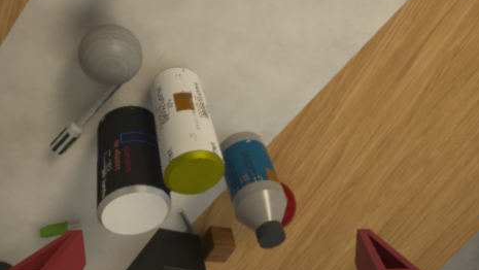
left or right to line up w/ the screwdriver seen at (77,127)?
Left
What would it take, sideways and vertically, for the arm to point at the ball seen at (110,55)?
Left 113 mm, up 5 mm
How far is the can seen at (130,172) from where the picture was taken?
398 mm
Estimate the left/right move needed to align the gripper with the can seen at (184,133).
Left 50 mm
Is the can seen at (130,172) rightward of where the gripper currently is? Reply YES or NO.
NO
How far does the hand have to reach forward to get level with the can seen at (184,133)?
243 mm
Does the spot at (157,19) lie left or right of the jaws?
Left
